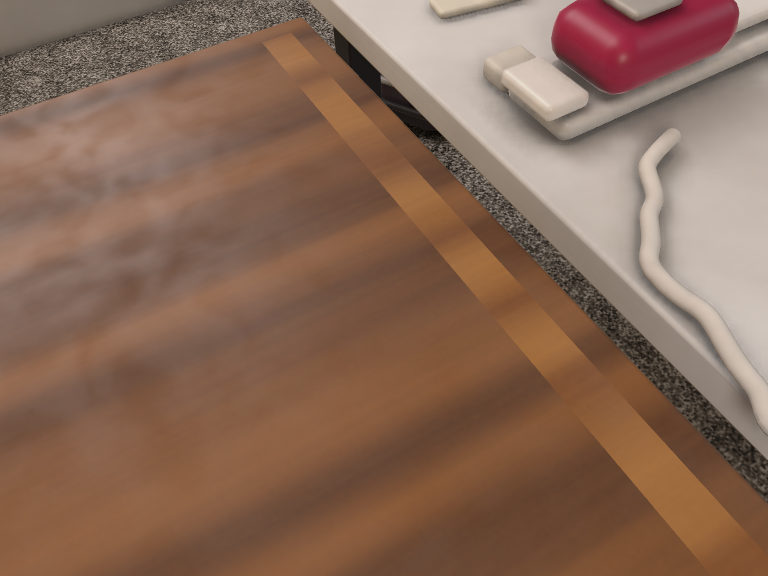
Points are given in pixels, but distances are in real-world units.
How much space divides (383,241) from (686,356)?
44.8 centimetres

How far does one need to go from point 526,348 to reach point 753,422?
439 mm

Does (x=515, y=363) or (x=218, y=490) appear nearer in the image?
(x=218, y=490)

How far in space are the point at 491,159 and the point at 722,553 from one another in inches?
23.97

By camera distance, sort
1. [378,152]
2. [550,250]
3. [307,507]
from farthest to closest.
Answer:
[550,250] → [378,152] → [307,507]

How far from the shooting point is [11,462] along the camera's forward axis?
0.187m

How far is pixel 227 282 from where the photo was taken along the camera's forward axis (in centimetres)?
22.5

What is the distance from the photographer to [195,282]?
0.739ft

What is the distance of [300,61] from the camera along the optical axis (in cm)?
30.5

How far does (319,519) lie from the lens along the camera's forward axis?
174mm

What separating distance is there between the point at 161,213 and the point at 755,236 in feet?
1.971

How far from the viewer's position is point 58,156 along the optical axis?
26.9 centimetres

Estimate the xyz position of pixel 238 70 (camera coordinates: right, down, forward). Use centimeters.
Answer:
(-6.9, -10.4, 30.2)

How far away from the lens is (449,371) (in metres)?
0.200

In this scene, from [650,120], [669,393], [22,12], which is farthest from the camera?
[22,12]

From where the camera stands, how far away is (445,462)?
18.2 cm

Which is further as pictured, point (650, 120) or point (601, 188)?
point (650, 120)

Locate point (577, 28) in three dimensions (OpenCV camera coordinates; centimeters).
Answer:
(21.4, -28.7, 70.3)

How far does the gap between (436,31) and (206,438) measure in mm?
804

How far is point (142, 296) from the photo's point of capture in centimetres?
22.2

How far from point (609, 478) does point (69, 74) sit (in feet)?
7.770

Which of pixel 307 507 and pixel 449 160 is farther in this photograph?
pixel 449 160

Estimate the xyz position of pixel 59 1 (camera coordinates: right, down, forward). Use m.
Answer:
(-1.107, -0.977, 2.168)
